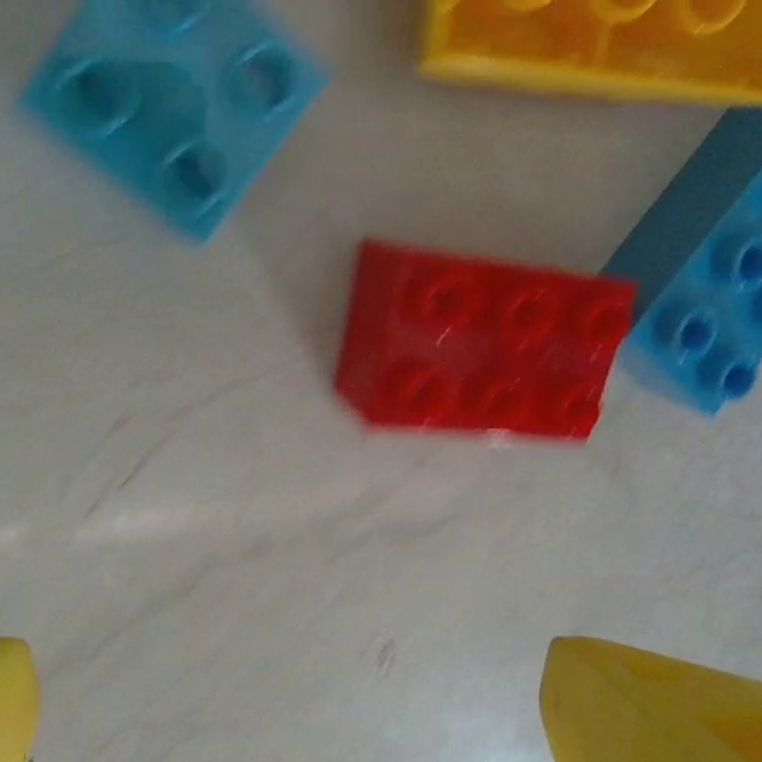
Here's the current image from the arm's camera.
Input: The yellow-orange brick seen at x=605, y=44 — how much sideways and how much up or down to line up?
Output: 5.0 centimetres right / 7.9 centimetres up.
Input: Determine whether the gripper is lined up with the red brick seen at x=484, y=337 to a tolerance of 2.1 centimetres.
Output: No.
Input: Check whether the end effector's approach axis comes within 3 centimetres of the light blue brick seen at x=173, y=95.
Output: No.
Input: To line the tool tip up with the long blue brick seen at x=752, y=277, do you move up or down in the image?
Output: Up.
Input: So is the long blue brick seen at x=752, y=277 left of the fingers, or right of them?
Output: Right.
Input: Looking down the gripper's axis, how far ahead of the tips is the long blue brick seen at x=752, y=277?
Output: 5.7 centimetres.
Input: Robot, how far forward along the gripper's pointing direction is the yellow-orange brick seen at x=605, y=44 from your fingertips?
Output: 5.2 centimetres.
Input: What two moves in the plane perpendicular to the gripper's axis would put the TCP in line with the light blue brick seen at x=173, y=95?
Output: 1.6 centimetres left / 7.1 centimetres up.
